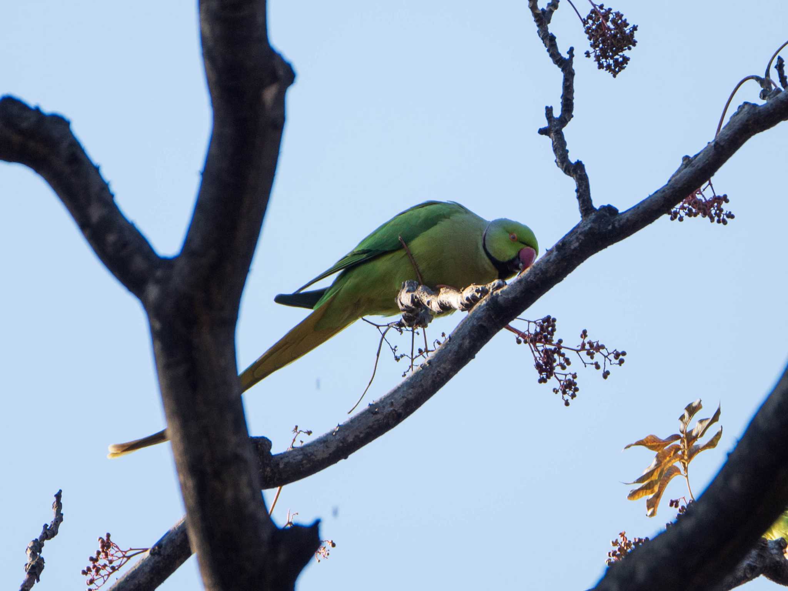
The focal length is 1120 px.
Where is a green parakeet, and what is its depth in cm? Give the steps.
Pixel: (384, 276)
Endpoints: (109, 447), (510, 220)
Apparent size = √((510 - 109)² + (447 - 220)²) = 461 px
True size ≈ 38.0 cm
Distance from the camera = focal length × true size / apparent size = 1120 × 38.0 / 461 = 92.3 cm
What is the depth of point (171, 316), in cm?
49.6
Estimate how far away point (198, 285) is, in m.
0.496
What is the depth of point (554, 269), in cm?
65.1
